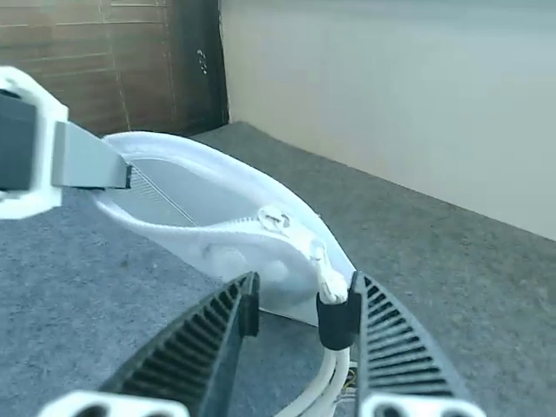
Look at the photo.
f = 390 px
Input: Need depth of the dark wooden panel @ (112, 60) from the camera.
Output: 63.1 centimeters
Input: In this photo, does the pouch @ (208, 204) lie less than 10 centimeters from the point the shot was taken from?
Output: no
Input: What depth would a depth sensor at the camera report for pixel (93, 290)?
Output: 36.5 centimeters
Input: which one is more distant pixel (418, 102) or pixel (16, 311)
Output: pixel (418, 102)
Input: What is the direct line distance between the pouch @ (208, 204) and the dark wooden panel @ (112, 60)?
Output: 54.8 centimeters
